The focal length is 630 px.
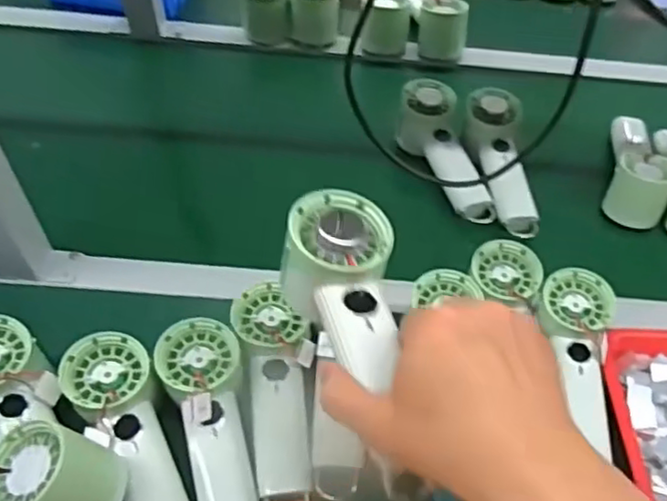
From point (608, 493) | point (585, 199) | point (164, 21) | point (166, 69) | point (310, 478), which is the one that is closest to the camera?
point (608, 493)

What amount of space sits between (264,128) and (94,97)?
27.7 cm

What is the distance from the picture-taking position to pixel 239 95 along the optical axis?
1138 millimetres

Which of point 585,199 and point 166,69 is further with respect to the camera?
point 166,69

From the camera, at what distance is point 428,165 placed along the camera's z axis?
2.499 ft

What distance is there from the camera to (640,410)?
50.4 cm

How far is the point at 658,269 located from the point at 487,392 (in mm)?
528

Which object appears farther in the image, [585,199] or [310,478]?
[585,199]

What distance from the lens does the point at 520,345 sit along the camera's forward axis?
0.29 metres

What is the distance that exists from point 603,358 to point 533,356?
264 mm

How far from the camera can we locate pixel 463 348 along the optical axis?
289 mm

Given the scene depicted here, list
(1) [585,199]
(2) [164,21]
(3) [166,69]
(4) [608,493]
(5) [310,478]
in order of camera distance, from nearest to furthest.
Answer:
(4) [608,493], (5) [310,478], (1) [585,199], (2) [164,21], (3) [166,69]

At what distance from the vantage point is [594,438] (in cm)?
47.7

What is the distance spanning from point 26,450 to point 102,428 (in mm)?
74

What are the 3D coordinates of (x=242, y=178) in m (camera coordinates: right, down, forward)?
(-0.154, -0.117, 1.174)

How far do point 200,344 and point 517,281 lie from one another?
0.28 m

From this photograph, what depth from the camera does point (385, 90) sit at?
0.97m

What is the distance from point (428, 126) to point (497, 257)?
0.23 metres

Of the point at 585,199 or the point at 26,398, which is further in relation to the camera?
the point at 585,199

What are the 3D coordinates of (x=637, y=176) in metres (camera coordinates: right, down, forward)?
(0.333, -0.077, 0.681)

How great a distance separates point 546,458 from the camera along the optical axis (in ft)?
0.86

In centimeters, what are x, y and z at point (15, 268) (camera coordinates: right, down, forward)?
(-28.5, 2.2, 61.2)

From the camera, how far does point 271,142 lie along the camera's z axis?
1.19m
